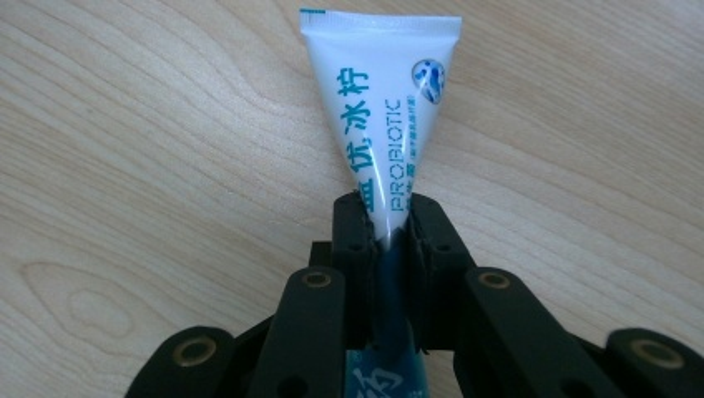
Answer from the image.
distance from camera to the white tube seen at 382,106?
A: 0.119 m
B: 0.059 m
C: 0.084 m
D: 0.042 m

C

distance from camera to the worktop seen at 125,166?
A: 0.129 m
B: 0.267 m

A

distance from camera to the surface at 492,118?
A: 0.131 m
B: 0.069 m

A

